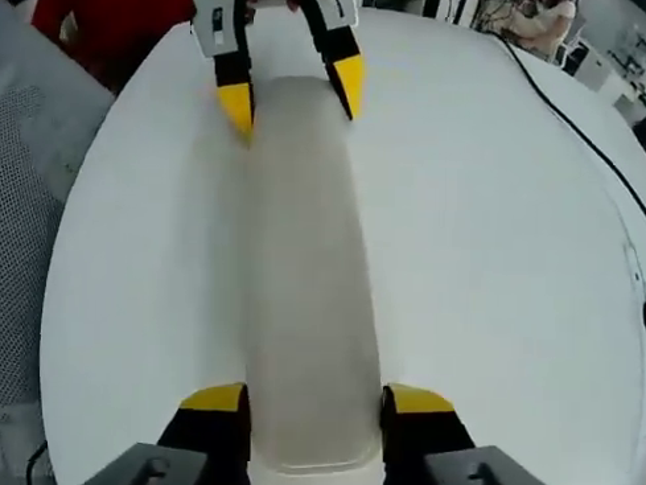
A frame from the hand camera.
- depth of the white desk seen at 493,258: 0.159 m
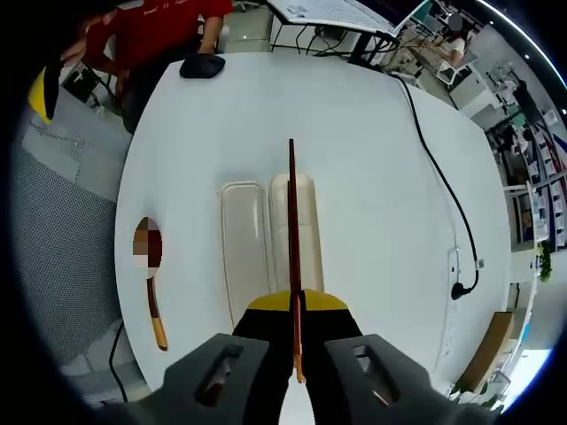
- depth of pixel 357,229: 0.243 m
